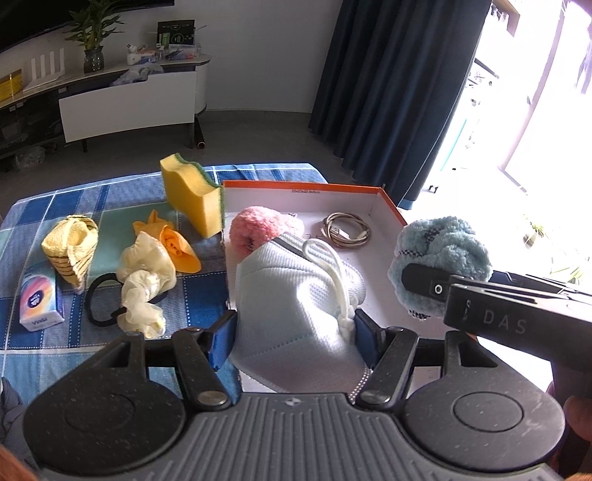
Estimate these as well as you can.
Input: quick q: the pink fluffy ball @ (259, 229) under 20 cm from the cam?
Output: no
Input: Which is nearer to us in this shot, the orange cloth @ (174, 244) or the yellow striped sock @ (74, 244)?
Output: the yellow striped sock
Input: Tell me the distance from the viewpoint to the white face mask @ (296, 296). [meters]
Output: 0.120 m
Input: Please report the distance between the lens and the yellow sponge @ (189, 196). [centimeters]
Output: 29.1 cm
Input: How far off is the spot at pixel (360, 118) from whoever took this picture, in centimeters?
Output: 111.6 cm
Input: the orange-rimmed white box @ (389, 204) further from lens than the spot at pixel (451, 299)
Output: yes
